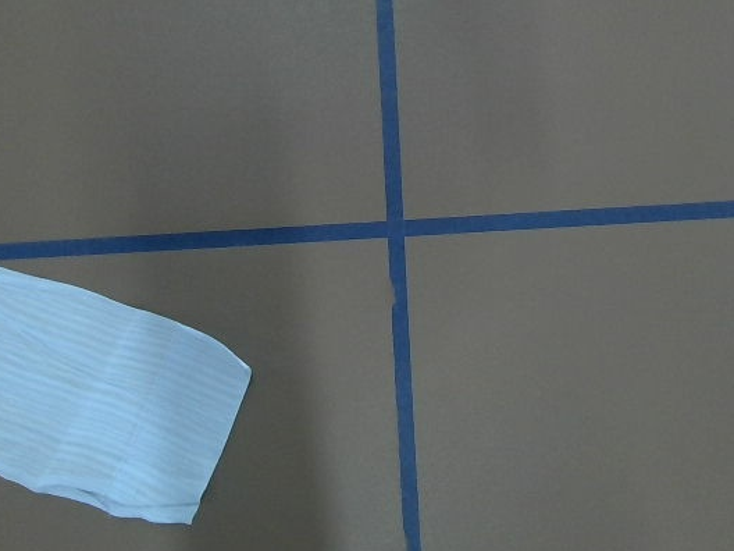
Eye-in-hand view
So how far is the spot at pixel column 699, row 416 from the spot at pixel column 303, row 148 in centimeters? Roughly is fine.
28 cm
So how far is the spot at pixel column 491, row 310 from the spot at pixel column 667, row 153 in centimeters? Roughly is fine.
14 cm
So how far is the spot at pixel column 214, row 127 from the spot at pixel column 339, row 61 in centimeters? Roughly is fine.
8 cm
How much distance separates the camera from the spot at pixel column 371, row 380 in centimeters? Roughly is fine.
38 cm
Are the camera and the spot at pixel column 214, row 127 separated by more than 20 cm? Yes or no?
yes
